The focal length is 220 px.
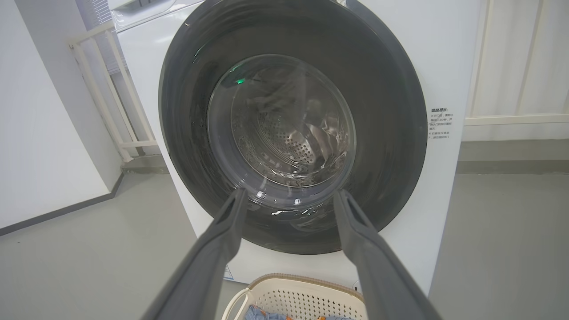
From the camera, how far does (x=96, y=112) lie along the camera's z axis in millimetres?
1636

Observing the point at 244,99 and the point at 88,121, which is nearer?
the point at 244,99

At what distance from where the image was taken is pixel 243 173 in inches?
20.05

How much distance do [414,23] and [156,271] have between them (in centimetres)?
100.2

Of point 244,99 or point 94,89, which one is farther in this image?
point 94,89

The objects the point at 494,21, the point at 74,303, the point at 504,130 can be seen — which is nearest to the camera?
the point at 74,303

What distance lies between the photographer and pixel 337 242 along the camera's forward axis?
42.4 cm

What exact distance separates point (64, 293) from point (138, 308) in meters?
0.37

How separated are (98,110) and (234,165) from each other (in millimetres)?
1840

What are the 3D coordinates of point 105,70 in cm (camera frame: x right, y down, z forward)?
(-130.1, -78.2, 156.7)

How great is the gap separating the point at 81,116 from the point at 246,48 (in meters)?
1.65

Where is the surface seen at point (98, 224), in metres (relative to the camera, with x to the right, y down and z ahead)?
(-1.042, 0.267, 1.210)

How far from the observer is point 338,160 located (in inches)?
16.85

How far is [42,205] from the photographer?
4.388 feet

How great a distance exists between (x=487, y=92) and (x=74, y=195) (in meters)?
2.41

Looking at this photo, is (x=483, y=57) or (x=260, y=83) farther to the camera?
(x=483, y=57)

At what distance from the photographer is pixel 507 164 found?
96.3 centimetres

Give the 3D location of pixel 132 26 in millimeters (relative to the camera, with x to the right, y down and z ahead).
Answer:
(-279, -280, 395)

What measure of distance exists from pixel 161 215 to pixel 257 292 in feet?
2.89

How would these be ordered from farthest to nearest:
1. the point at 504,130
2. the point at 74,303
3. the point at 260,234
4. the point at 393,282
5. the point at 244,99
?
the point at 504,130 → the point at 74,303 → the point at 260,234 → the point at 244,99 → the point at 393,282

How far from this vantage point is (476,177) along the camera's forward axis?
1.01 m

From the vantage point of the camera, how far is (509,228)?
0.71 metres

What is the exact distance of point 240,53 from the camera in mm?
350
